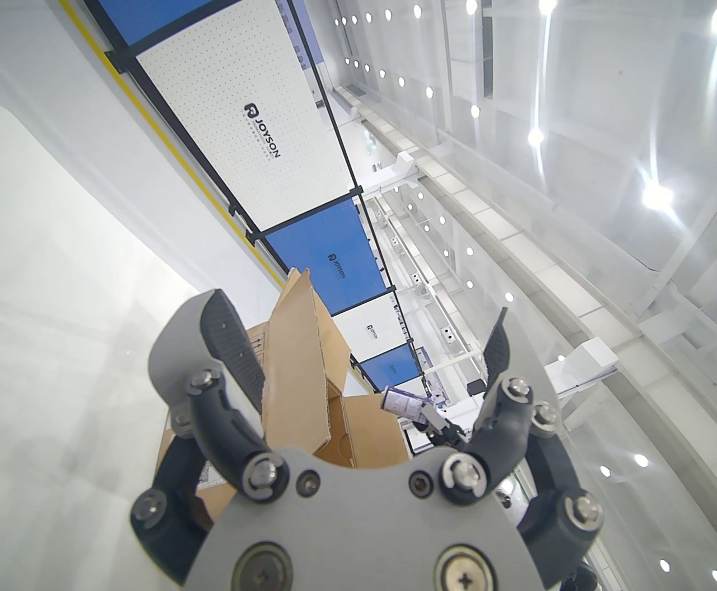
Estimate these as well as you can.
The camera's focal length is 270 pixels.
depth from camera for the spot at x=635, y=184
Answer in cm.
529 cm.

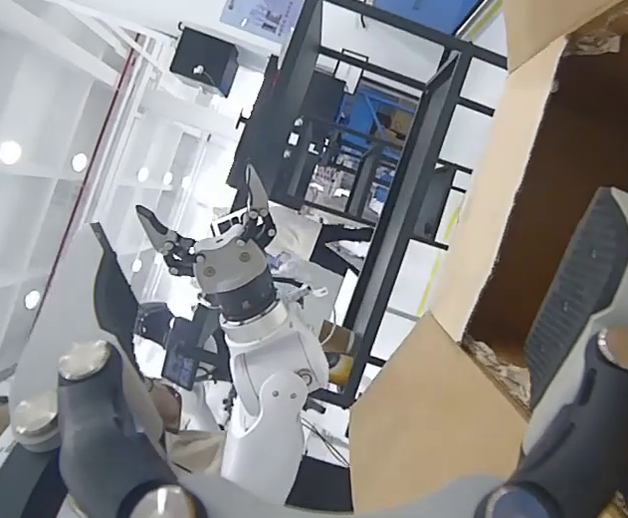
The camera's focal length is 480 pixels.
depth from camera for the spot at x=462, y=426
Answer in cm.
28 cm.

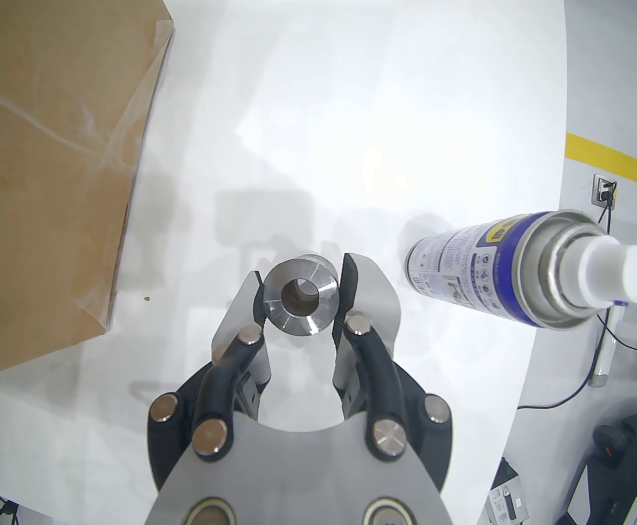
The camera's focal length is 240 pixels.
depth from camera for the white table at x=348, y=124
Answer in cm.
17 cm.

